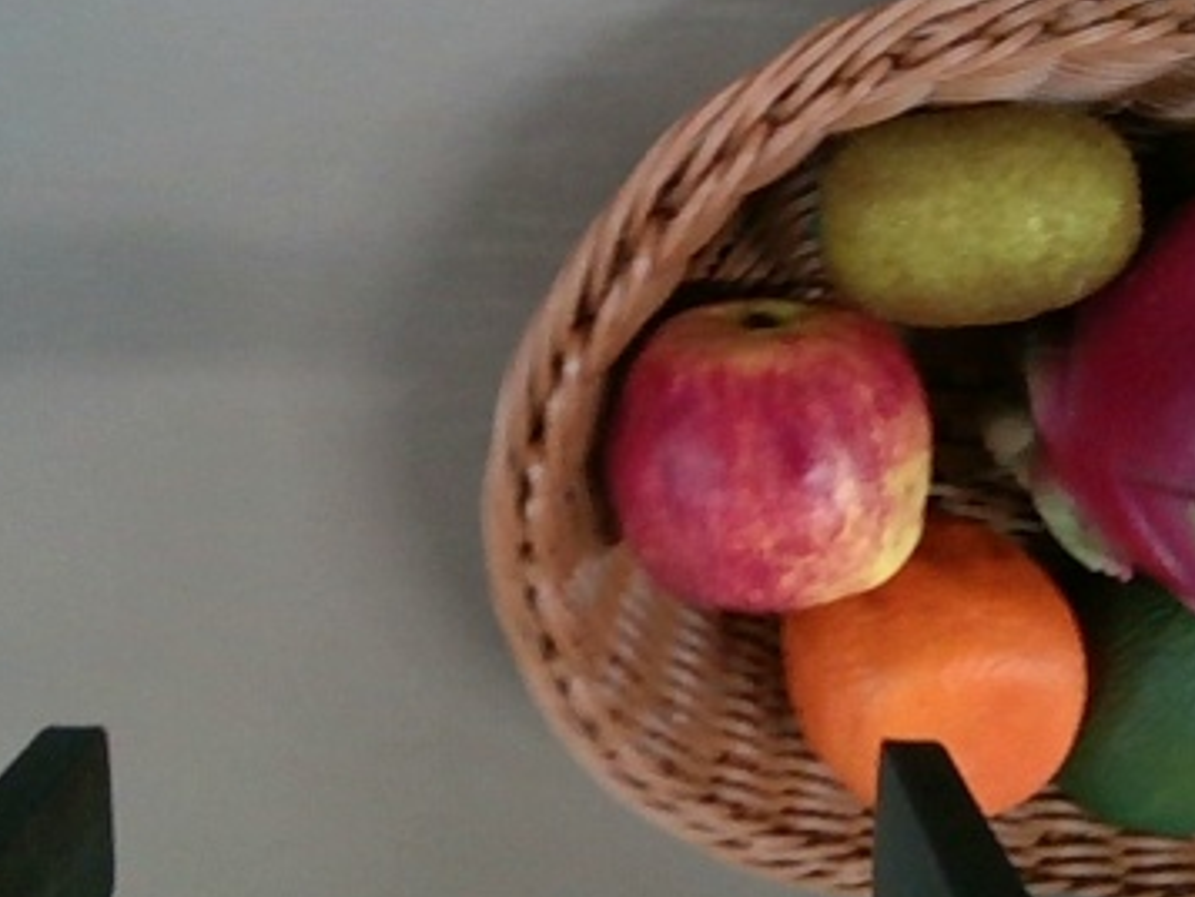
> I'd like to know the width of the apple at (771, 423). [centimetres]
About 7.0 cm
> What's the distance from my viewpoint to the apple at (771, 423) in centimetres?
About 26.5 cm
